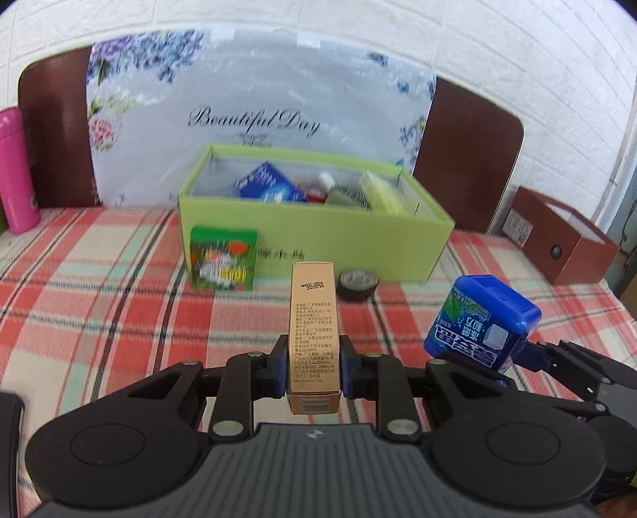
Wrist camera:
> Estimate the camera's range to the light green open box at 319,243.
0.285 metres
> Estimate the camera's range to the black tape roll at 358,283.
0.297 metres
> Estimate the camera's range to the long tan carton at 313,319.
0.134 metres
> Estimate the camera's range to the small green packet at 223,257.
0.256 metres
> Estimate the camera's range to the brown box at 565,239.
0.368 metres
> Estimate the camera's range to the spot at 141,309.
0.241 metres
